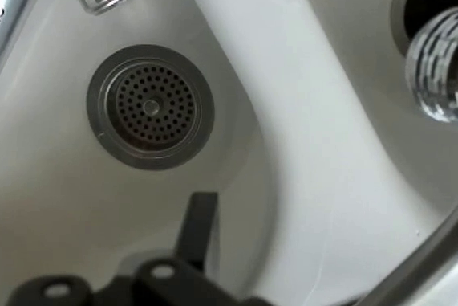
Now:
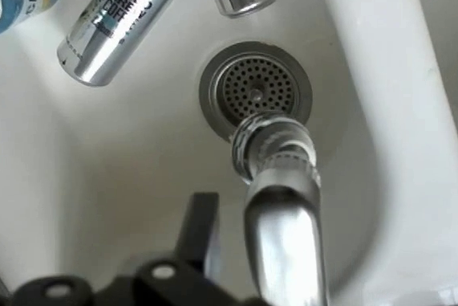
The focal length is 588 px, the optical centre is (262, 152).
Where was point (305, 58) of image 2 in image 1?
[195, 55]
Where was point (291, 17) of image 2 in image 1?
[168, 6]
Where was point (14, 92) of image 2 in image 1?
out of view
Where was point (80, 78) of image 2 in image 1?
out of view
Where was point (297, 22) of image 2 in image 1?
[176, 12]
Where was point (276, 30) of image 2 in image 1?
[157, 26]
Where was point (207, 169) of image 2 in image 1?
[112, 200]
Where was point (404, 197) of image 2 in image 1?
[298, 156]
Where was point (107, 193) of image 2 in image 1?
[1, 248]
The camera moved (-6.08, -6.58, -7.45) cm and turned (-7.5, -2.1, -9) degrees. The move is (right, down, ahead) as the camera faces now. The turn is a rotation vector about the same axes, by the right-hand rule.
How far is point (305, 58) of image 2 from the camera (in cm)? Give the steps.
Match in image 1: (195, 55)
Lens distortion: small
Corrected for the turn = (195, 55) rotated by (7.5, 2.1, 9) degrees = (237, -34)
Disparity in y = -34 − 58 = -92 px
Pixels from centre = -34 − 152 = -186 px
Depth = (focal length × move down − pixels from centre × move ahead) ÷ disparity = (588 × (-6.58) − (-186) × (-7.45)) ÷ (-92) = (-3869.04 − 1385.7) ÷ (-92) = -5254.74 ÷ (-92) = 57.1 cm
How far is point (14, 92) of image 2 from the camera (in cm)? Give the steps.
Match in image 1: out of view, so can't triangulate
Depth by eye ≈ 55.3 cm
